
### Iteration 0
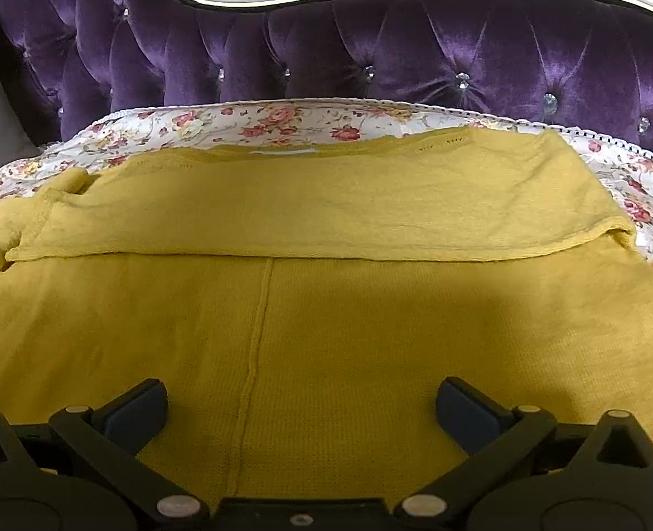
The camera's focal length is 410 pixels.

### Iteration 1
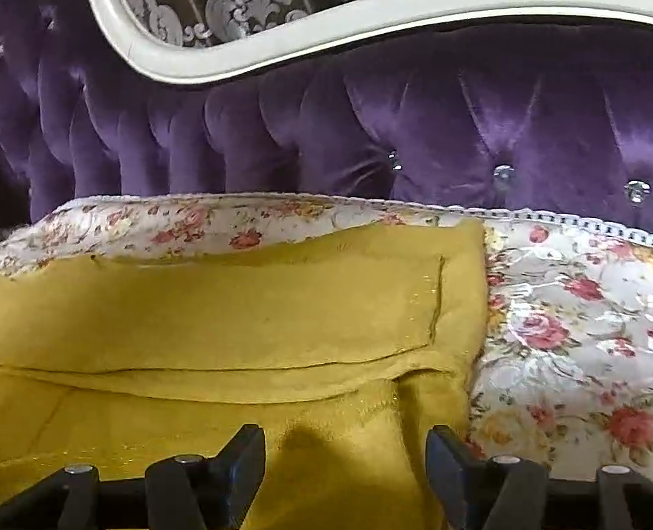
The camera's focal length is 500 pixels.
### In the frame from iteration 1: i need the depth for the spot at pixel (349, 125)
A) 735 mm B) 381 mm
B)

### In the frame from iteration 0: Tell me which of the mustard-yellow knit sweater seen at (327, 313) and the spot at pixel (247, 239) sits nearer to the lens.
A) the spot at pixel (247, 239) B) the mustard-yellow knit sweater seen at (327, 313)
B)

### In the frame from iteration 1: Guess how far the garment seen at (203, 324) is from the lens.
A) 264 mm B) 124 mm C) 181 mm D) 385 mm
A)

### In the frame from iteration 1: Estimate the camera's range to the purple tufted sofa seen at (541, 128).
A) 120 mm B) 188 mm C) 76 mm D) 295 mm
D)

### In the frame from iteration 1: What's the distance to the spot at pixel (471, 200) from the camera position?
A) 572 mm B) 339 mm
B)

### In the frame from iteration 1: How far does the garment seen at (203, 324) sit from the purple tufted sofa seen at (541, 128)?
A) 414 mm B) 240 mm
B)

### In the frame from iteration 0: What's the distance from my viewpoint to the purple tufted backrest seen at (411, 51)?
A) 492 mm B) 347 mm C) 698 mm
B)

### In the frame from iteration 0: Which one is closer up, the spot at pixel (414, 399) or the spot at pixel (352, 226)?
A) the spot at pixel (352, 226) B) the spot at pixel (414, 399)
B)

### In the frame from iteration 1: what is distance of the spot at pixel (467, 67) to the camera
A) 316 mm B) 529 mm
A)

